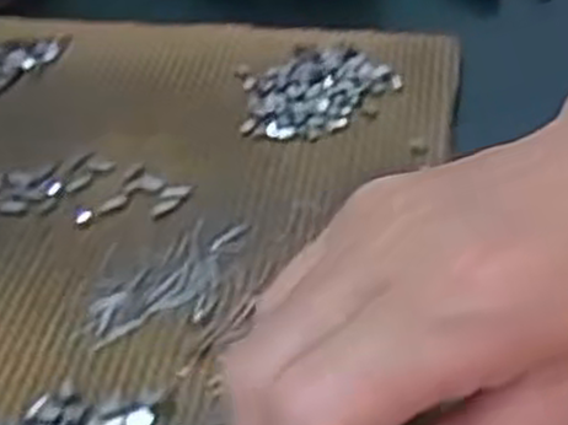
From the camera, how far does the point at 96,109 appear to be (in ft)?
1.346

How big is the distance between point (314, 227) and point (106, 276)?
0.073 meters

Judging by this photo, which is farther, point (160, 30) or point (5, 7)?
point (5, 7)

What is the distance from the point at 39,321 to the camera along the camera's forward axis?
1.072 feet

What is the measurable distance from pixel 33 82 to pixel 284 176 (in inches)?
5.08

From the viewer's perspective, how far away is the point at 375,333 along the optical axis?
19.7cm

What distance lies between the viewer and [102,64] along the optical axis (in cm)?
43.0

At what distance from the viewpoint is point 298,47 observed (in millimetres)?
422

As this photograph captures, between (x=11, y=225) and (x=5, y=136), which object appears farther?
(x=5, y=136)

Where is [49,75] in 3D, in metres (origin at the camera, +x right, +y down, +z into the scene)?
(-0.101, -0.060, 0.428)

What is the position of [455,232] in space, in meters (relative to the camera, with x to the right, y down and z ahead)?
(0.037, 0.004, 0.205)

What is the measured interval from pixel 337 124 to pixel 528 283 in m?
0.199

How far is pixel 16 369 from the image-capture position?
31.3 cm

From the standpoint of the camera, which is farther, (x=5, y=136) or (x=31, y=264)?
(x=5, y=136)

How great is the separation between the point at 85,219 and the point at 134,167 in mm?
29

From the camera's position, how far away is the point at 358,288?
0.208m

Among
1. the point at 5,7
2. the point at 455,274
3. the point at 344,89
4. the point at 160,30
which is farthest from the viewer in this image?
the point at 5,7

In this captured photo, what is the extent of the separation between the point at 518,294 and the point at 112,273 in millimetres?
180

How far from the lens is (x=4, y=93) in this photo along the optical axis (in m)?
0.421

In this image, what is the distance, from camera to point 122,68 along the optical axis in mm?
427

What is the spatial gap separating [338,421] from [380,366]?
0.043 ft

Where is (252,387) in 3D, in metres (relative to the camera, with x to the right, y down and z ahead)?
(-0.006, 0.036, 0.203)

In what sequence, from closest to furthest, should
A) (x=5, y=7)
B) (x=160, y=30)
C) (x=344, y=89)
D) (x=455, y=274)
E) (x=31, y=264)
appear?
(x=455, y=274) < (x=31, y=264) < (x=344, y=89) < (x=160, y=30) < (x=5, y=7)
